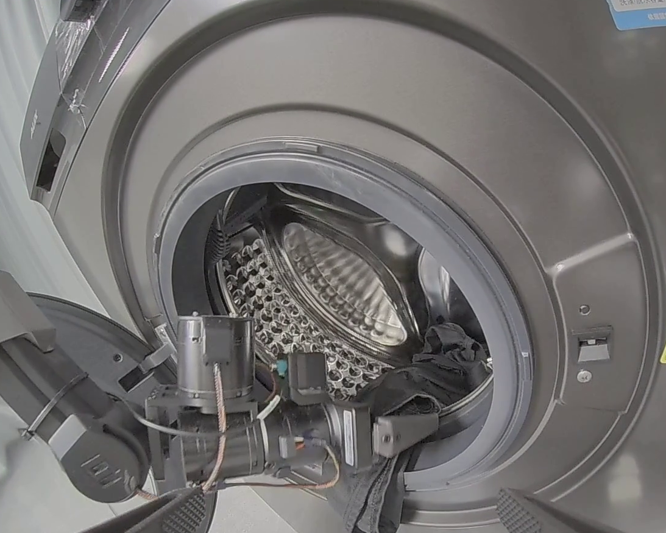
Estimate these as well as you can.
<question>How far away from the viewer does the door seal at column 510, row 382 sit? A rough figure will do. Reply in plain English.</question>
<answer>Looking through the camera, the door seal at column 510, row 382 is about 159 millimetres away.</answer>
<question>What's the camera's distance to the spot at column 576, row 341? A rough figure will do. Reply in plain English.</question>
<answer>The spot at column 576, row 341 is at a depth of 134 millimetres.</answer>
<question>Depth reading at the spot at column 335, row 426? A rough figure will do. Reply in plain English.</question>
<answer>From the look of it, the spot at column 335, row 426 is 222 millimetres from the camera.</answer>
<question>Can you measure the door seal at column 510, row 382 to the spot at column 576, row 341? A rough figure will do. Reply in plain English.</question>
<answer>From the door seal at column 510, row 382 to the spot at column 576, row 341 it is 45 millimetres.</answer>
